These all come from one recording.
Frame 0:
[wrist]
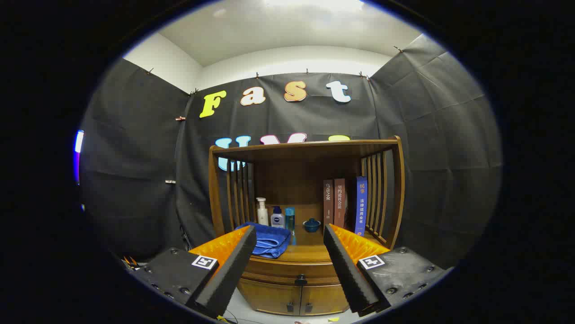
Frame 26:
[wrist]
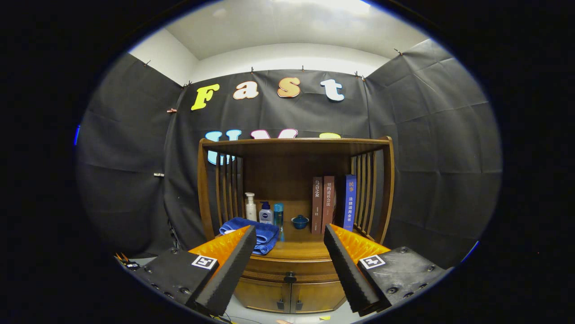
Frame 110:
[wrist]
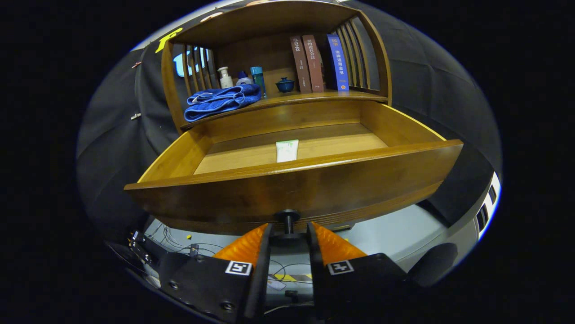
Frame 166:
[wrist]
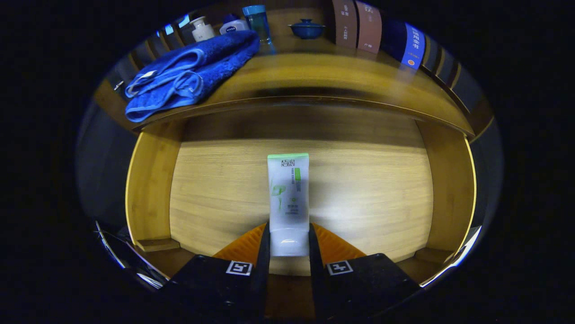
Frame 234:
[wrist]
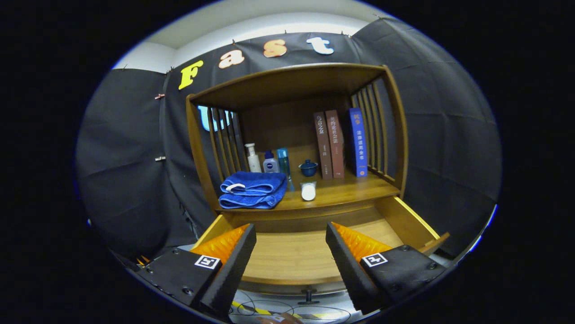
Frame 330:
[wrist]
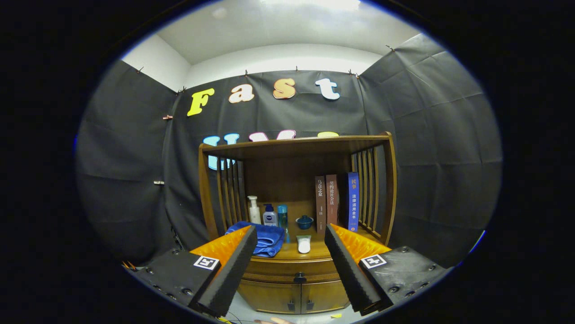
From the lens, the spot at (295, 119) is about 101.2 centimetres away.
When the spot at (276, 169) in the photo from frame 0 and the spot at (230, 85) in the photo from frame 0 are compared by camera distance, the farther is the spot at (230, 85) in the photo from frame 0.
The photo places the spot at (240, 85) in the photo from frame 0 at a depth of 111.1 centimetres.
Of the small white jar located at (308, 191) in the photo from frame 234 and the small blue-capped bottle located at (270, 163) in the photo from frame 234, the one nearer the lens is the small white jar.
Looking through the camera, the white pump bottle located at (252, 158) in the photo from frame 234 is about 54.8 centimetres away.
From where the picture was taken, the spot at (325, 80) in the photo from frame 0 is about 103.5 centimetres away.
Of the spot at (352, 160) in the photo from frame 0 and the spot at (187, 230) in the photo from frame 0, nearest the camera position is the spot at (352, 160) in the photo from frame 0.
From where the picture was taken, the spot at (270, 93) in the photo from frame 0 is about 105.6 centimetres away.
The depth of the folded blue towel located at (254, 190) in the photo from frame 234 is 38.4 centimetres.
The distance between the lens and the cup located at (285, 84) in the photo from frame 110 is 43.6 centimetres.
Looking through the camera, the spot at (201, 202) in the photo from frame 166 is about 18.7 centimetres away.
